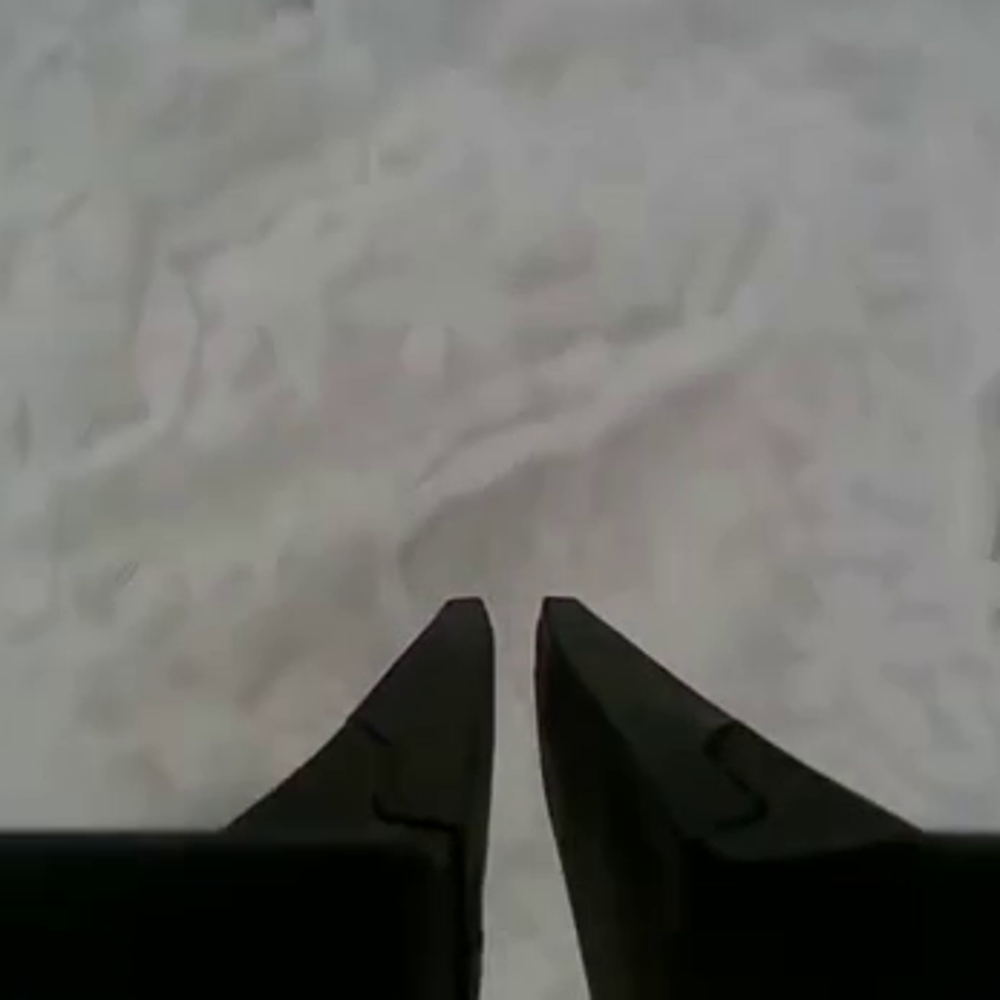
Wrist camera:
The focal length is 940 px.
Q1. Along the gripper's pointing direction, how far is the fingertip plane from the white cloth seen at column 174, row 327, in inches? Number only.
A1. 4.2

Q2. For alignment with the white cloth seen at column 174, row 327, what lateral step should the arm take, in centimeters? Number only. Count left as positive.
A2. +6.5

